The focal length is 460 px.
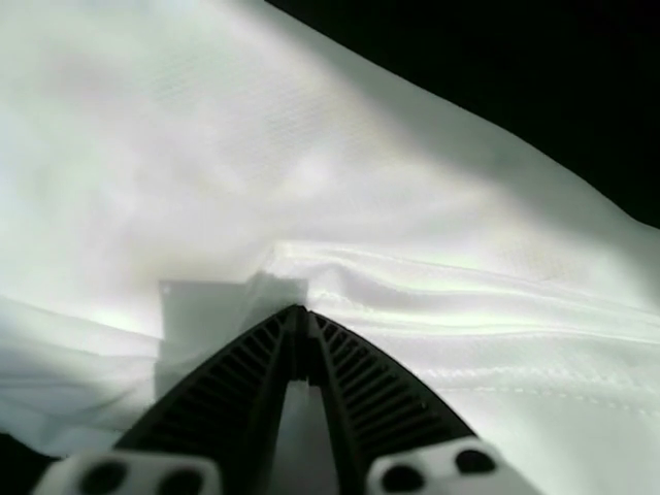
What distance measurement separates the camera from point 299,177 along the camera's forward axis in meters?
0.13

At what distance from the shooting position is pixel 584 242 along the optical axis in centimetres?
14.2

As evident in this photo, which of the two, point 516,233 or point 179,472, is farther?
point 516,233

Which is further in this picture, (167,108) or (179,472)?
(167,108)

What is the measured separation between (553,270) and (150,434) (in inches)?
4.63

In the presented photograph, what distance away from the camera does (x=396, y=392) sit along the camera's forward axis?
9.7cm

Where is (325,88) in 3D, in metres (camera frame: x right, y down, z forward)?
(-0.005, -0.045, 0.130)

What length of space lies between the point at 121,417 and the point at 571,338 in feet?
0.43

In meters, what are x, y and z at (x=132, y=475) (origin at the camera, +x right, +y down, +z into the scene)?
(-0.032, 0.035, 0.072)

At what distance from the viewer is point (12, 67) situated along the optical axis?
11.8 centimetres

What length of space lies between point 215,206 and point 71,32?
0.186 ft

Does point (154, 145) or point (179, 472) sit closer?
point (179, 472)

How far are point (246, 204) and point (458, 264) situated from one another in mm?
64

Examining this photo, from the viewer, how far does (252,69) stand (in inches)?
5.03

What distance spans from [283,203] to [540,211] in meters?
0.08

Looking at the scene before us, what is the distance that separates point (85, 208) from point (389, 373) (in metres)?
0.09

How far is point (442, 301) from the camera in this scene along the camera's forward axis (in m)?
0.14

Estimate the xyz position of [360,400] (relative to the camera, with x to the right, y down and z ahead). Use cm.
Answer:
(0.4, 3.1, 9.5)

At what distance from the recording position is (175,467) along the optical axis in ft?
0.24

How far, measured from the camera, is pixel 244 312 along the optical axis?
132mm

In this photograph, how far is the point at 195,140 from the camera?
0.424 ft
